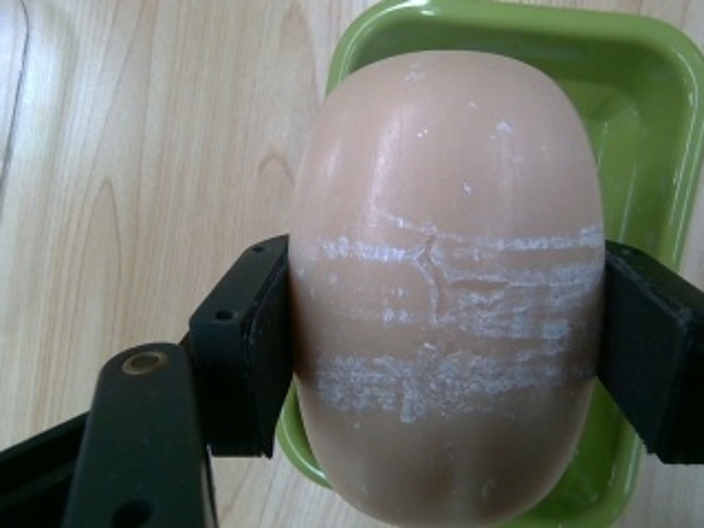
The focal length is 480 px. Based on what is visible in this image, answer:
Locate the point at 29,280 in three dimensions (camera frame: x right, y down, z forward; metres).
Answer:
(-0.120, 0.006, 0.187)

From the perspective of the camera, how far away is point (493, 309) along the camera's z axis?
7.6 centimetres

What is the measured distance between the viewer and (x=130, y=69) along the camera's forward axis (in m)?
0.176

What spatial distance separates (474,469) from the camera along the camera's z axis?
81 mm

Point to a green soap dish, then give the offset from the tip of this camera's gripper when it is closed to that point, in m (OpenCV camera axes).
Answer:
[683,100], offset (0.057, -0.045, -0.007)

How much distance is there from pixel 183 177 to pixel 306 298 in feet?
0.348

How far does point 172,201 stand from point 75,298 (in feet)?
0.173

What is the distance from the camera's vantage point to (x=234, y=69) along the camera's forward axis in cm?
16.6

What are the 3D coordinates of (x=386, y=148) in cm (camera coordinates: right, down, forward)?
(0.6, -1.9, 7.7)

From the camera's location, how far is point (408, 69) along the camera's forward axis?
0.082 meters

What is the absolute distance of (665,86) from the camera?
0.109m

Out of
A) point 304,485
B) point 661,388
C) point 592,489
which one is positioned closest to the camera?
point 661,388

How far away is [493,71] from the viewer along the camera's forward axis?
81mm

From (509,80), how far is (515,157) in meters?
0.016

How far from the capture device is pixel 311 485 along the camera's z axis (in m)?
0.164

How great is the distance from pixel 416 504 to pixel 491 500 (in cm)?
1.3

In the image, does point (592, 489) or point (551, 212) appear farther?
point (592, 489)

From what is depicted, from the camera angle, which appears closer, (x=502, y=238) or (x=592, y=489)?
(x=502, y=238)
